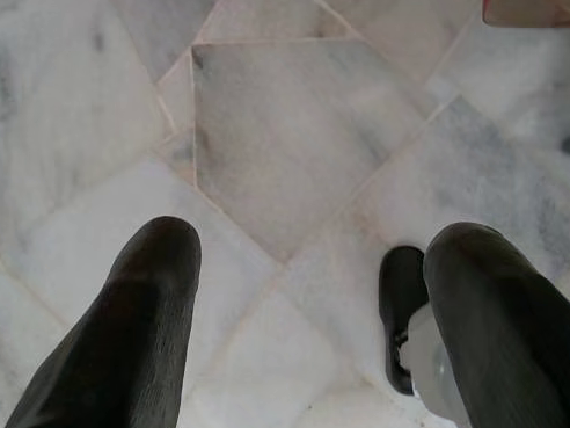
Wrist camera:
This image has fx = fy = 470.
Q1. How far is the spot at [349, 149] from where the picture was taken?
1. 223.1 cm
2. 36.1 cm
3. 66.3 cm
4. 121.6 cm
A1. 3

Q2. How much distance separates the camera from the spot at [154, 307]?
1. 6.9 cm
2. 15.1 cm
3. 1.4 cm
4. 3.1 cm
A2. 1

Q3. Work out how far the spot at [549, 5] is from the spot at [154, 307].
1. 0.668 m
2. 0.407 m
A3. 2

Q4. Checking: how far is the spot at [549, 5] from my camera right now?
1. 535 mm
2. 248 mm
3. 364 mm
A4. 3

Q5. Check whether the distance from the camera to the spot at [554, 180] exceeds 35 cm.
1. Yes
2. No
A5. 1

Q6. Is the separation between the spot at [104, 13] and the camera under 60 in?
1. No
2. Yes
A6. 2

